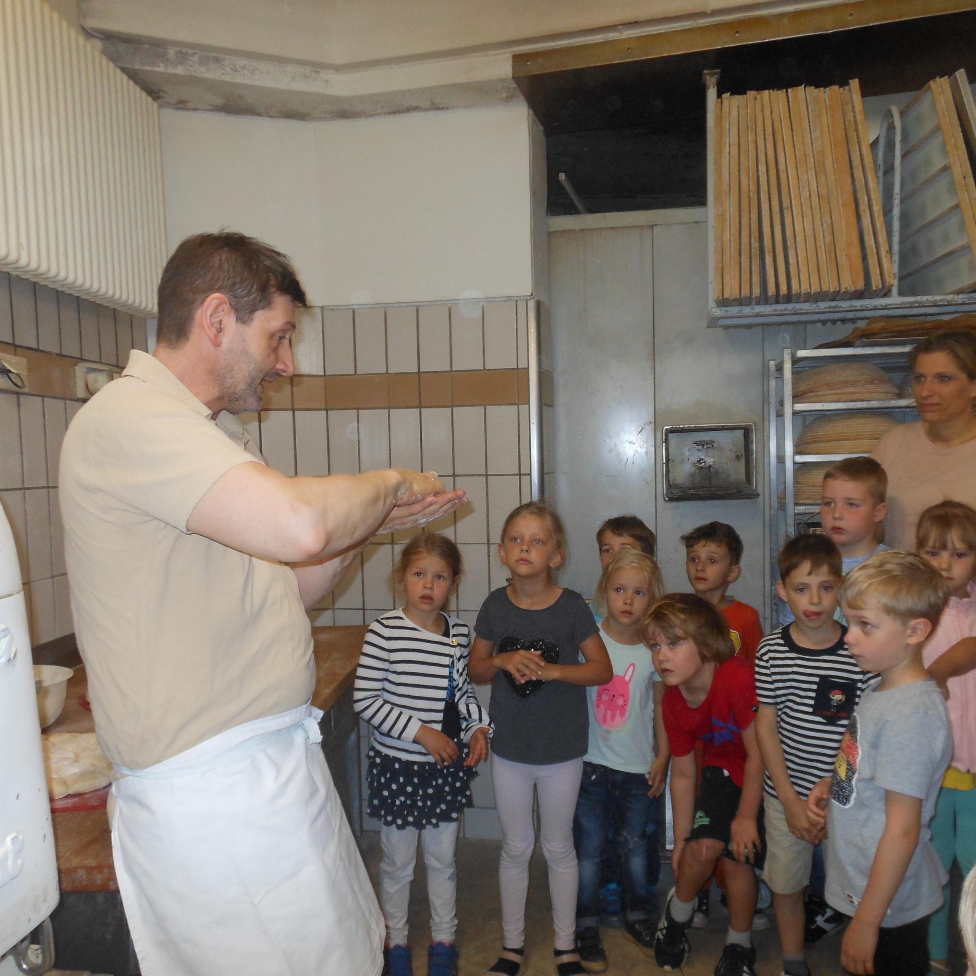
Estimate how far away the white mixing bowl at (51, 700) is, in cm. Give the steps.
Edge pixels: (39, 664), (46, 727)
Physical size ≈ 15.5 cm
Size in pixels = √((46 - 39)² + (727 - 664)²) = 63 px
Focal length ≈ 760 px
Depth = focal length · physical size / size in pixels = 760 · 15.5 / 63 = 187.0 cm
